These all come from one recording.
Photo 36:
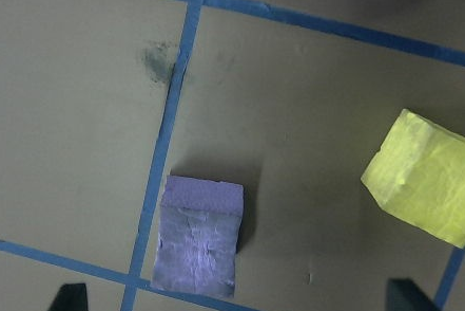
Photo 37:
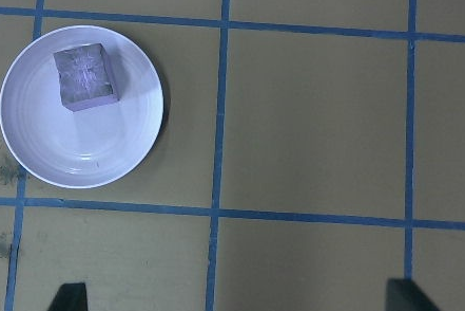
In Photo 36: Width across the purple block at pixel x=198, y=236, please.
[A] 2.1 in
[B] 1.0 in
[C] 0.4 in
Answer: A
